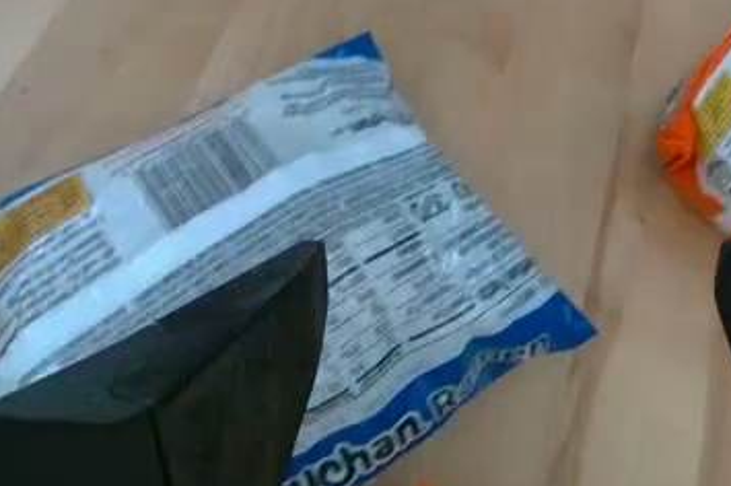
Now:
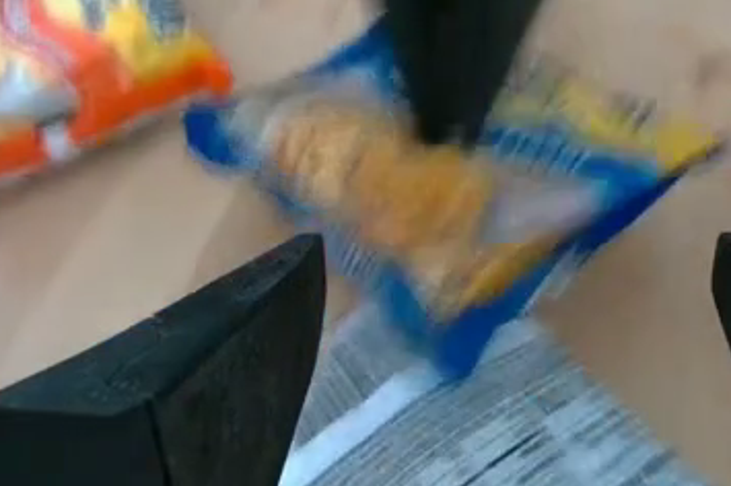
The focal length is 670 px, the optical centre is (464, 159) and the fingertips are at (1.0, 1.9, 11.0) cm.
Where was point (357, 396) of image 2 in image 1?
[232, 187]
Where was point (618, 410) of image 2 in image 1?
[488, 221]
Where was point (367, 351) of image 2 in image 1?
[245, 144]
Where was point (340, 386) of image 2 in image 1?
[215, 175]
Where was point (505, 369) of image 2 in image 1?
[386, 173]
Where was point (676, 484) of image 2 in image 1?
[534, 287]
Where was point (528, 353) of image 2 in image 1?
[410, 159]
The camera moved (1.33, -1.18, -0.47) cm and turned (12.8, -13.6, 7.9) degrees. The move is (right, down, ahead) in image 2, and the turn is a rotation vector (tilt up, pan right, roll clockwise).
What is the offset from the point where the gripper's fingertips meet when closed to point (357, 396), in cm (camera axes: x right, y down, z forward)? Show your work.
Match in image 1: (232, 187)
Lens distortion: small
Without the rotation = (232, 187) rotated by (-12.8, 13.6, -7.9) degrees = (410, 357)
Disparity in x = 410 - 357 = 53 px
Pixels from centre = 410 - 464 = -54 px
Depth = (focal length * move right - pixels from centre * move ahead) / disparity = (670 * 1.33 - (-54) * (-0.47)) / 53 = (891.1 - 25.38) / 53 = 865.72 / 53 = 16.3 cm
Right of the camera = (x - centre x) * depth / focal length = (357 - 464) * 16.3 / 670 = -2.6 cm
Down from the camera = (y - centre y) * depth / focal length = (396 - 159) * 16.3 / 670 = 5.8 cm
Offset = (right, down, depth) - fingertips = (-2.6, 5.8, 16.3) - (1.0, 1.9, 11.0) = (-3.6, 3.9, 5.3) cm
If I closed now, would that point be between the fingertips? no
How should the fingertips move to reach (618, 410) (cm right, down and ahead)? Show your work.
Match in image 1: (488, 221)
Lens distortion: small
Without the rotation = (488, 221) rotated by (-12.8, 13.6, -7.9) degrees = (677, 368)
Disparity in x = 677 - 618 = 59 px
Pixels from centre = 677 - 464 = 213 px
Depth = (focal length * move right - pixels from centre * move ahead) / disparity = (670 * 1.33 - 213 * (-0.47)) / 59 = (891.1 - (-100.11)) / 59 = 991.21 / 59 = 16.8 cm
Right of the camera = (x - centre x) * depth / focal length = (618 - 464) * 16.8 / 670 = 3.9 cm
Down from the camera = (y - centre y) * depth / focal length = (410 - 159) * 16.8 / 670 = 6.3 cm
Offset = (right, down, depth) - fingertips = (3.9, 6.3, 16.8) - (1.0, 1.9, 11.0) = (2.9, 4.4, 5.8) cm
If I closed now, would that point be between the fingertips? no
